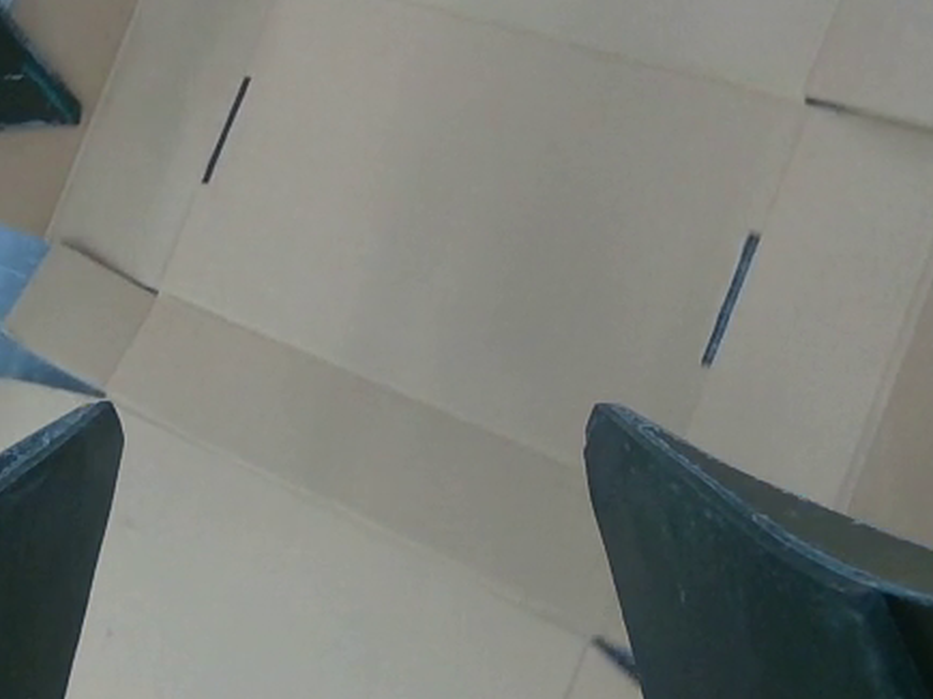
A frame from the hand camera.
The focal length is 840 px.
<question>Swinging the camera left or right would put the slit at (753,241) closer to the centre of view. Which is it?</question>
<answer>right</answer>
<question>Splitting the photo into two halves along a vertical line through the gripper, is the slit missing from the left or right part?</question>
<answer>left</answer>
